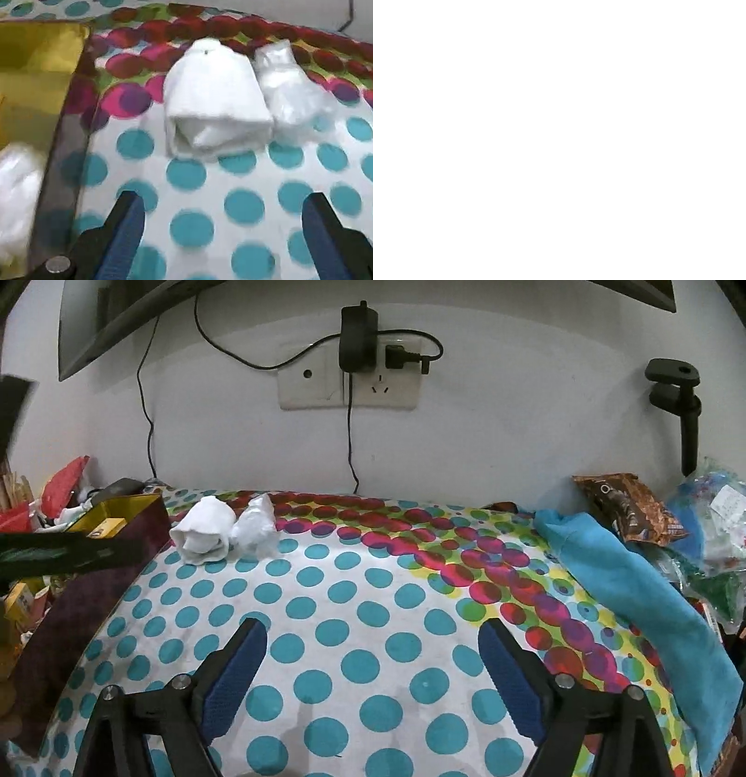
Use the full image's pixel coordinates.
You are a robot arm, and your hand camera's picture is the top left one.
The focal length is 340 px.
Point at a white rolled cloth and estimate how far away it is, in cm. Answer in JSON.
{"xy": [214, 101], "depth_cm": 18.7}
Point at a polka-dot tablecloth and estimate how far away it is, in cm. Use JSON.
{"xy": [228, 223], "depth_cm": 18.7}
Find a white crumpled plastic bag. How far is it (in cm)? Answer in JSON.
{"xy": [292, 87], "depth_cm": 21.7}
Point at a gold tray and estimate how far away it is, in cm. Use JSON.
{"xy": [29, 51], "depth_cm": 21.3}
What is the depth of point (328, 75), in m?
0.285
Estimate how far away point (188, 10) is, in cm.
31.6
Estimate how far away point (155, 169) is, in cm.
20.3
